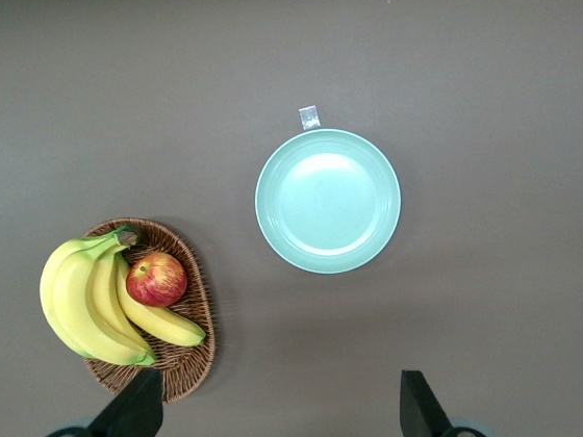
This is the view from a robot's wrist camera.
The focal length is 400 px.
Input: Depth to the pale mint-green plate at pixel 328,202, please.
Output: 0.57 metres.
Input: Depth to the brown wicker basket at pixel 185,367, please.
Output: 0.61 metres.
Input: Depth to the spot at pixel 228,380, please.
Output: 0.61 metres.
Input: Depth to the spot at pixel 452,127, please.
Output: 0.54 metres.
